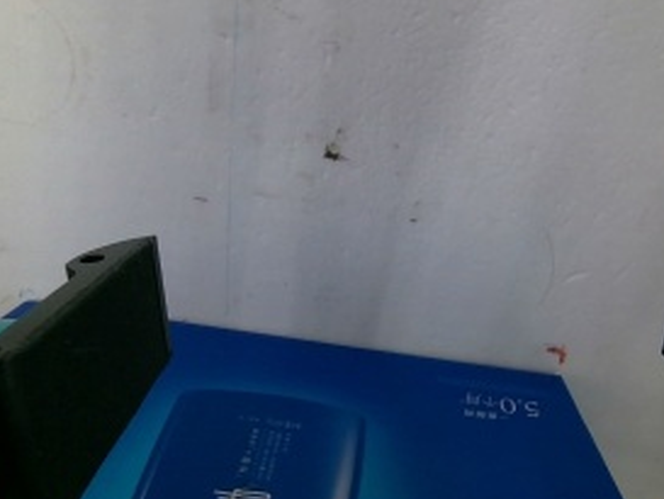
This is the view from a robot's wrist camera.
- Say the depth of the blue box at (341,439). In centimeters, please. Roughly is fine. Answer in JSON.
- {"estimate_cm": 18}
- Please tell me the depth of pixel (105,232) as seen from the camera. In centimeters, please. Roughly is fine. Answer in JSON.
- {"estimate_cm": 23}
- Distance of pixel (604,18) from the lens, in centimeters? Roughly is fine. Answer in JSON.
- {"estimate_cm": 18}
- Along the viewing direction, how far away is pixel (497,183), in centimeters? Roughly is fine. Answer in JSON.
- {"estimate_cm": 21}
